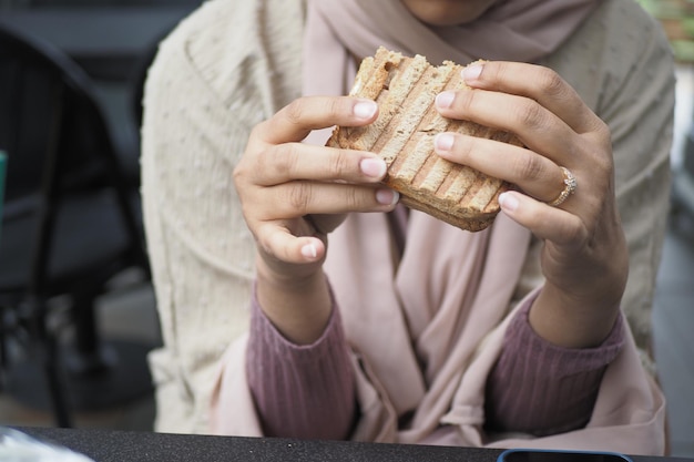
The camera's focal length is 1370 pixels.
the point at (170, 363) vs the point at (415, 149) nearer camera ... point at (415, 149)
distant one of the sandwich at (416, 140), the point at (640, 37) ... point at (640, 37)
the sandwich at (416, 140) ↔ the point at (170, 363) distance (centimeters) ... 31.0
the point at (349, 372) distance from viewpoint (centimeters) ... 79.9
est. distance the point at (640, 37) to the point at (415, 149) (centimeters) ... 28.6
